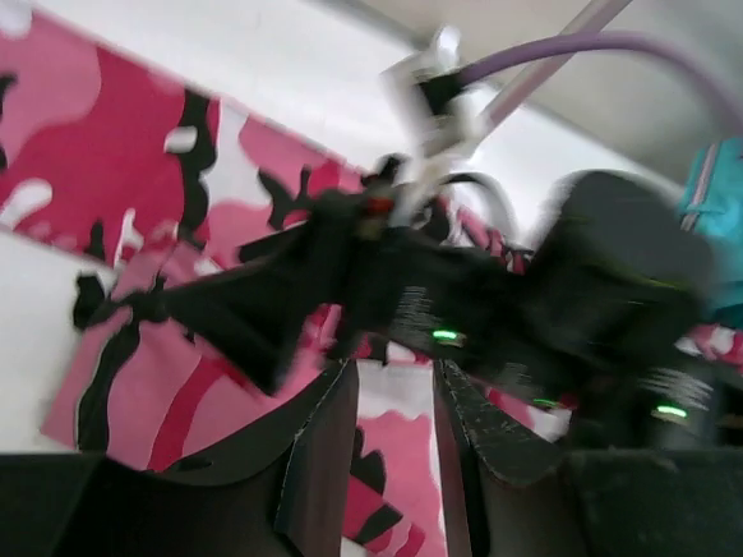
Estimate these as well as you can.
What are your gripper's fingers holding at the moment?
Your gripper isn't holding anything.
Which side of the fingers is the spot at pixel (115, 166) on, and how far over? Roughly is fine.
23 cm to the left.
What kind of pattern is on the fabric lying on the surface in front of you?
A camouflage pattern
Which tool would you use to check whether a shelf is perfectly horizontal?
A spirit level
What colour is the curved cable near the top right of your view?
Purple
